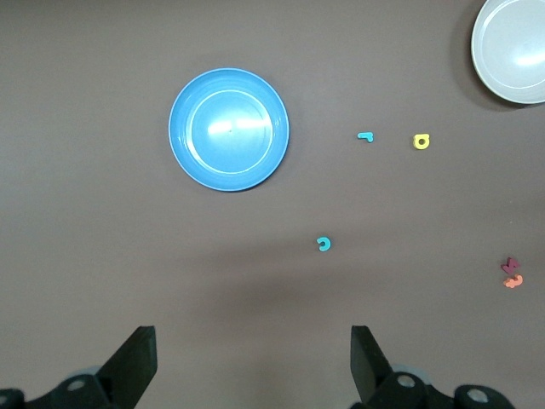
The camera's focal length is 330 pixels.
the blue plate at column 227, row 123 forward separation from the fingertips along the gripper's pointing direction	40.3 centimetres.
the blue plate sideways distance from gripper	Left: 7.0 centimetres.
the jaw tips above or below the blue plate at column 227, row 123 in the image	Below.
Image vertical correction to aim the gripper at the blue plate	Up.
